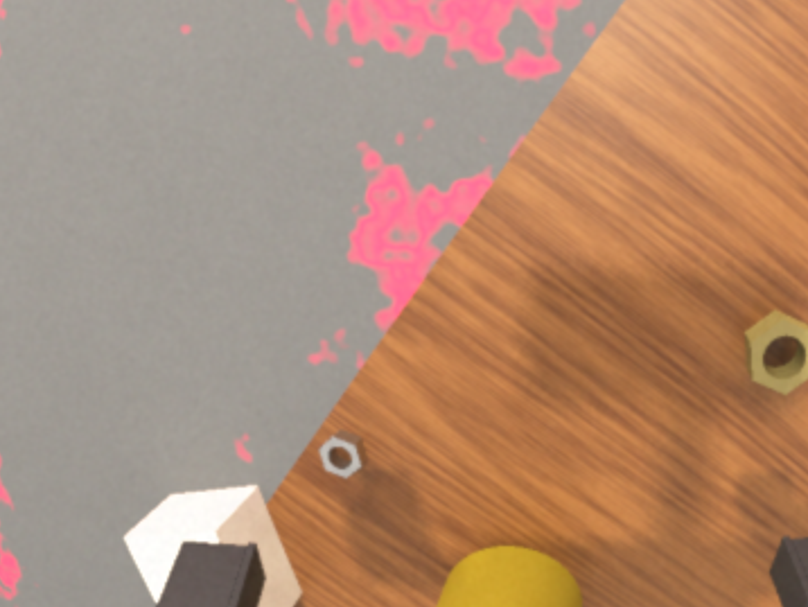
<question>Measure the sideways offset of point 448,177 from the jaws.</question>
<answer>left 1.8 cm</answer>
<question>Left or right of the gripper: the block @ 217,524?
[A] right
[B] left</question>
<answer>[B] left</answer>
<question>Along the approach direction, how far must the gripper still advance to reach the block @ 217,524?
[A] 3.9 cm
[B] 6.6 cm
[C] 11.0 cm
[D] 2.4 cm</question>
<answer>[B] 6.6 cm</answer>
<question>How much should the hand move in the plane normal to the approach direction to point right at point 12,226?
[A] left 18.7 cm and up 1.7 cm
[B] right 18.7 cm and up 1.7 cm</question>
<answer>[A] left 18.7 cm and up 1.7 cm</answer>
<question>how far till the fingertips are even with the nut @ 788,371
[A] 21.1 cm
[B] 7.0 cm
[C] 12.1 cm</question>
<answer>[B] 7.0 cm</answer>
